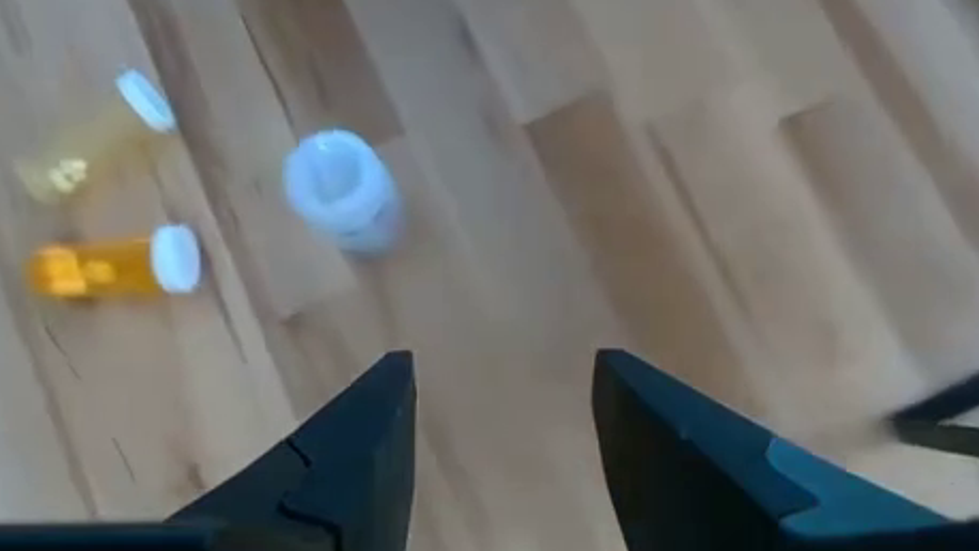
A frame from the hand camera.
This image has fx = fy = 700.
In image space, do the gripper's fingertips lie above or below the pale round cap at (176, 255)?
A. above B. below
B
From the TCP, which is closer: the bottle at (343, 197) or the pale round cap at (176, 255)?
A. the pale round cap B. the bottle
B
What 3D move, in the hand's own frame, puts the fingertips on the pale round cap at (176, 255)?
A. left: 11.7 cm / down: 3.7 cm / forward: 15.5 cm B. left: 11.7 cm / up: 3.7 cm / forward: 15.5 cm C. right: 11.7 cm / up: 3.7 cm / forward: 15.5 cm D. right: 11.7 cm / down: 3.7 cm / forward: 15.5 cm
A
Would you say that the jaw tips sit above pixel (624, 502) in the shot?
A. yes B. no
A
